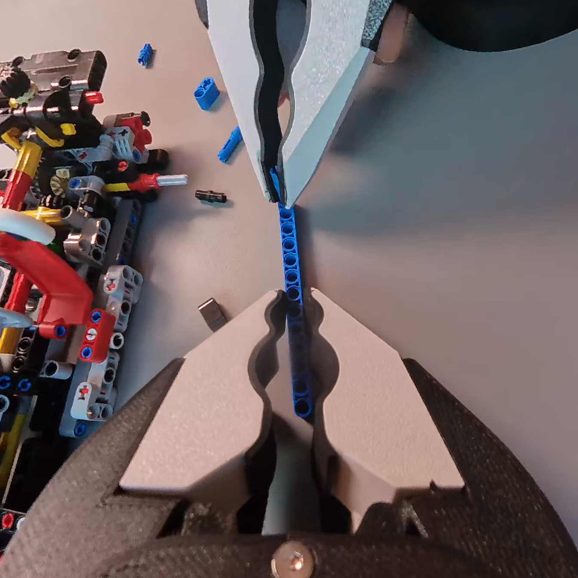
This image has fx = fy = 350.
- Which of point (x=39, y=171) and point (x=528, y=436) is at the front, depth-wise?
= point (x=528, y=436)
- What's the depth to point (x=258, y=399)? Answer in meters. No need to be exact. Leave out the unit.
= 0.08
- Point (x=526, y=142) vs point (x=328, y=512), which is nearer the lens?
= point (x=328, y=512)
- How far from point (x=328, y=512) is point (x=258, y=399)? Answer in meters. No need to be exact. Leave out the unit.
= 0.07
